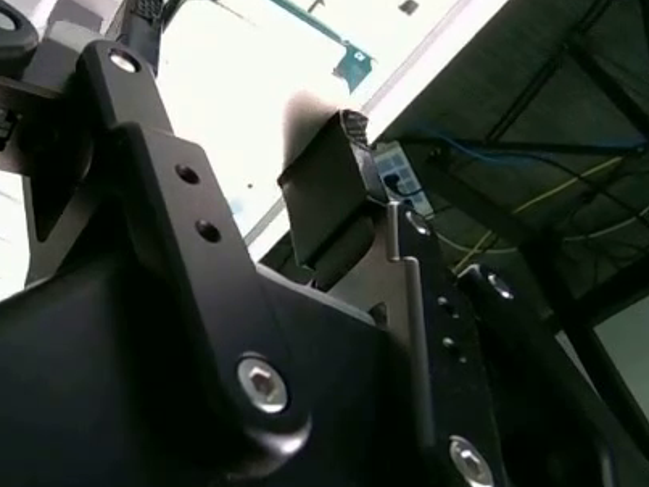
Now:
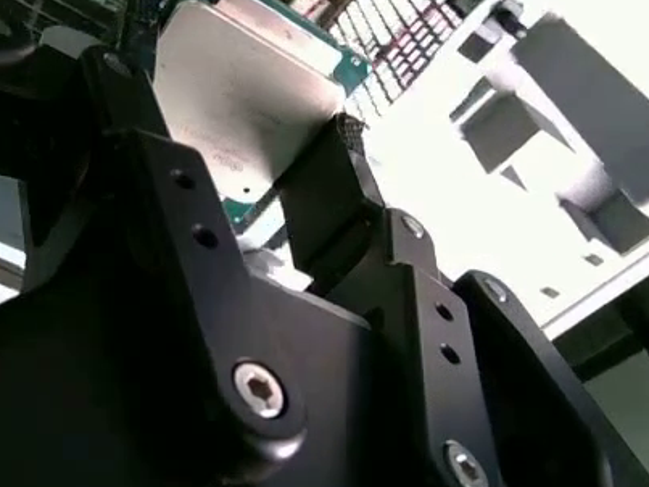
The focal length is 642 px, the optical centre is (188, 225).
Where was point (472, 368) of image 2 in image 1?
on the gripper
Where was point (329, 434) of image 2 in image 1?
on the gripper
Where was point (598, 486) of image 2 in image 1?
on the gripper
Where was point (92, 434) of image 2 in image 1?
on the gripper
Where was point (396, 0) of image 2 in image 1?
out of view
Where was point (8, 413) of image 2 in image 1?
on the gripper
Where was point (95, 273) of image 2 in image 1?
on the gripper
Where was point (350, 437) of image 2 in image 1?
on the gripper
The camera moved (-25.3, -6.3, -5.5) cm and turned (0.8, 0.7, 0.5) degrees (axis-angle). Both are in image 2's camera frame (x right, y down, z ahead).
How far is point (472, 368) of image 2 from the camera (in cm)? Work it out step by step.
In image 1: it moves with the camera, so can't triangulate
Estimated depth ≈ 9.3 cm
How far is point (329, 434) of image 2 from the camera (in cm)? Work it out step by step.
In image 1: it moves with the camera, so can't triangulate
Estimated depth ≈ 7.9 cm
